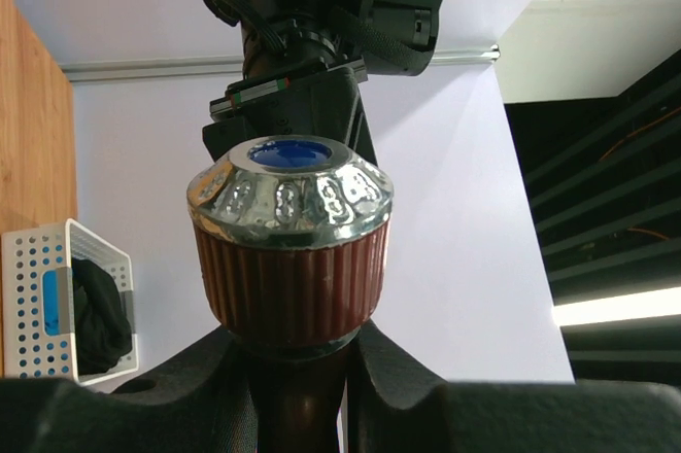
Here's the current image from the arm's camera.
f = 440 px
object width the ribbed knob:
0.03 m.
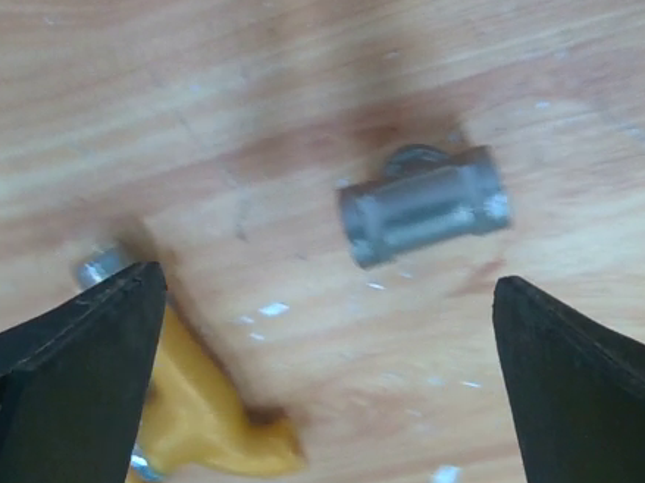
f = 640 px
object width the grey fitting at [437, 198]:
0.05 m.
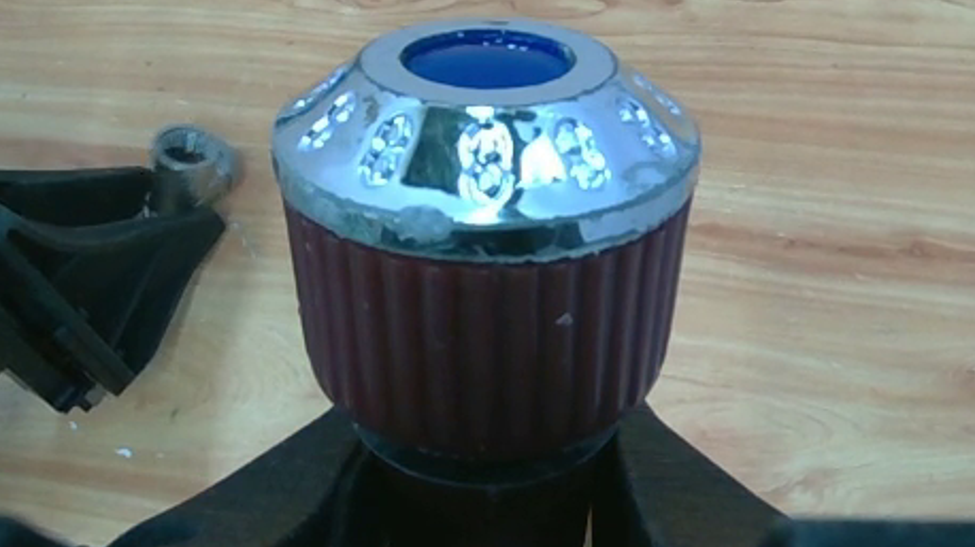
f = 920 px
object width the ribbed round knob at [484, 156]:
0.03 m.
